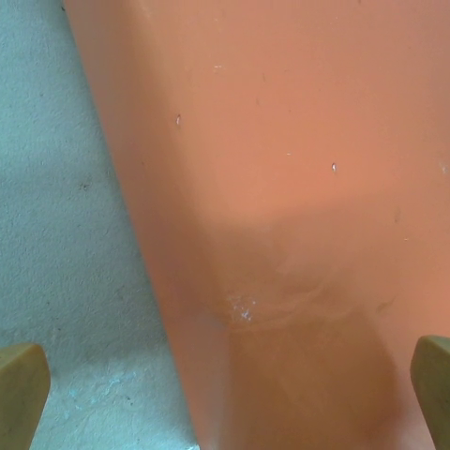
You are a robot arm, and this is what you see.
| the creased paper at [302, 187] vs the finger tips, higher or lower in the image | Higher. |
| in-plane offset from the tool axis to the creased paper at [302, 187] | Right by 21 millimetres, up by 36 millimetres. |
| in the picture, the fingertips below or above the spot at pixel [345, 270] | Below. |
